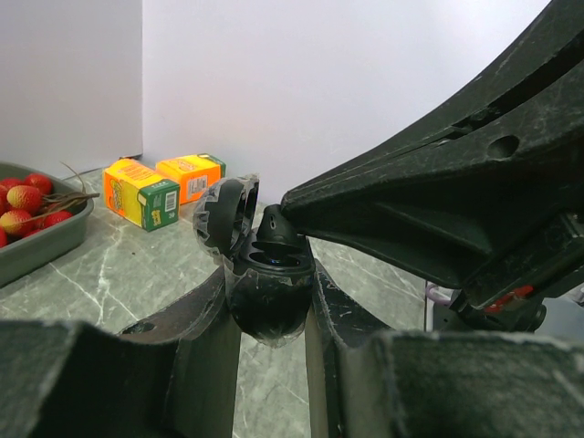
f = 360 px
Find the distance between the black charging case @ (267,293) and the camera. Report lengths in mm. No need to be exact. 105 millimetres or so.
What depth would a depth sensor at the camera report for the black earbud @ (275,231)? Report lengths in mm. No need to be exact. About 131 millimetres from the camera.
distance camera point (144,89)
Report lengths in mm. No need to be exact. I'd say 823 millimetres.
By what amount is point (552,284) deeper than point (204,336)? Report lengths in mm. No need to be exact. Point (552,284) is farther by 54 millimetres.
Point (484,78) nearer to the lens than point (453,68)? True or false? True
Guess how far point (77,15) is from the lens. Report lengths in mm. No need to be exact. Maybe 634 millimetres.
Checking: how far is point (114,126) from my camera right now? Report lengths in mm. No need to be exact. Roughly 800 millimetres from the viewpoint.
